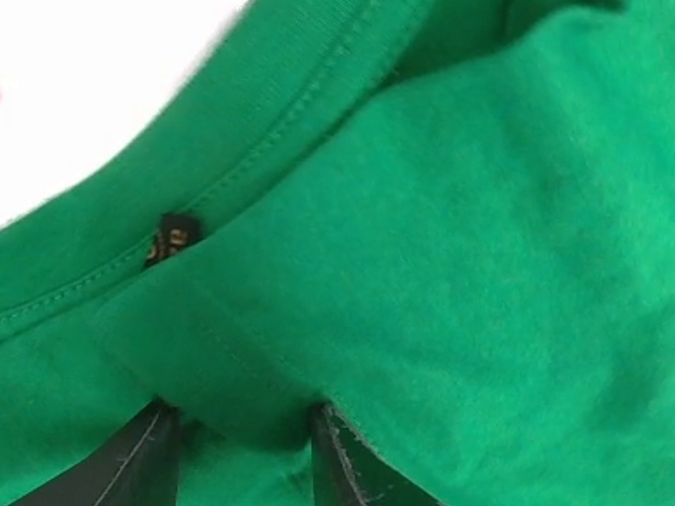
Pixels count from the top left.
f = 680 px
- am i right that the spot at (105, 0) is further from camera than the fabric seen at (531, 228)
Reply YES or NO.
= NO
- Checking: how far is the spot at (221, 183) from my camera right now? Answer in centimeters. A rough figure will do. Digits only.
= 13
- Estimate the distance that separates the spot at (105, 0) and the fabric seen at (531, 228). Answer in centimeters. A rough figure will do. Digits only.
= 9
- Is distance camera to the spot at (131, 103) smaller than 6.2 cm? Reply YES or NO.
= NO
